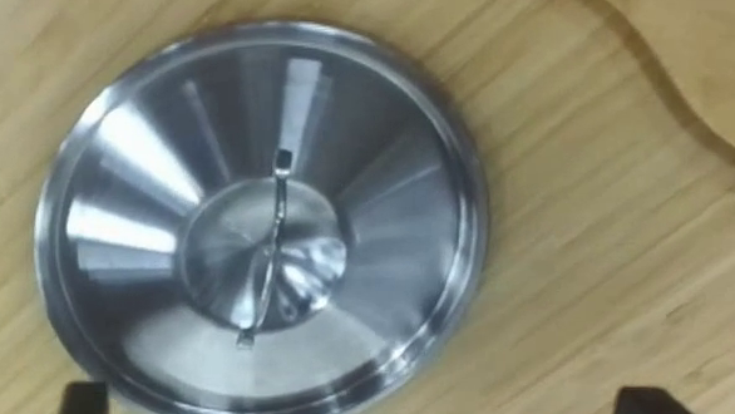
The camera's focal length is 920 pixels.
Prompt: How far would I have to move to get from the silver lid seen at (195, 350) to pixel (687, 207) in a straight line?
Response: 14.0 cm.

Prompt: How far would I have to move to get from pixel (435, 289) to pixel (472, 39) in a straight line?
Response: 6.7 cm.

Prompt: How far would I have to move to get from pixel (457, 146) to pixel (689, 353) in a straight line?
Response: 10.9 cm.

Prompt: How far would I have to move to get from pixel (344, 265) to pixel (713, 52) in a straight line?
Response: 10.2 cm.

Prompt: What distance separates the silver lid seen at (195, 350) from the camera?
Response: 25.0 cm.

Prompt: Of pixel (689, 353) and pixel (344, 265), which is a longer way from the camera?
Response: Pixel (689, 353).

